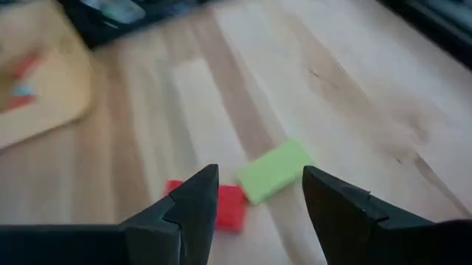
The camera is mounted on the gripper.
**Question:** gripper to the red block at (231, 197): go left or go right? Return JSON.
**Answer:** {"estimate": "left"}

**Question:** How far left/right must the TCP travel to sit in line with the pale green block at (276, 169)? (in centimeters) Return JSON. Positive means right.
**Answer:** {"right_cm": 2.1}

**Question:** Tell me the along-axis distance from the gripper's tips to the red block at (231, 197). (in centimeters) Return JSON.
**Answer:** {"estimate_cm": 5.7}

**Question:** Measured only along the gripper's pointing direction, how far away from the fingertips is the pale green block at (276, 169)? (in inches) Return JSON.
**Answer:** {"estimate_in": 3.2}

